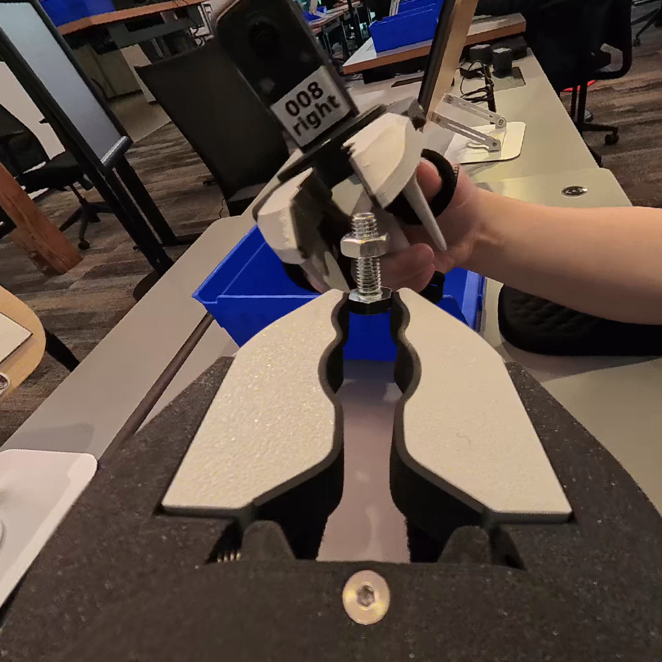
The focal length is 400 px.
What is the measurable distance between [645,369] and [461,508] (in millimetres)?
373

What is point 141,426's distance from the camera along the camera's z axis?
473 mm

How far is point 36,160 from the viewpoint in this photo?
306.3cm

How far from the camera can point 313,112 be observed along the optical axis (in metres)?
0.236

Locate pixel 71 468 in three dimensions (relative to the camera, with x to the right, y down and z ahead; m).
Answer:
(-0.263, 0.141, 0.450)

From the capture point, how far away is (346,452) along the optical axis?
365 millimetres

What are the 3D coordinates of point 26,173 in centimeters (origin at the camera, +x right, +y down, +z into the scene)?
(-203.3, -108.5, 292.6)

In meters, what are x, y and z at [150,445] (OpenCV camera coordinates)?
(-0.032, 0.021, 0.077)

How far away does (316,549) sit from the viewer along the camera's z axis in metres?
0.310

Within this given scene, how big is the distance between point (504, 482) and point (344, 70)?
6.436ft

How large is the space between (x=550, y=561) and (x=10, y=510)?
1.727 feet

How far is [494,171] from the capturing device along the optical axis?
771mm

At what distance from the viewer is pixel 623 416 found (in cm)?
30.6

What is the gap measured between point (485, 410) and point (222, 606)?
5.6 centimetres

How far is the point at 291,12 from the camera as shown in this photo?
200mm

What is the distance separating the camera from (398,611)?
49 millimetres
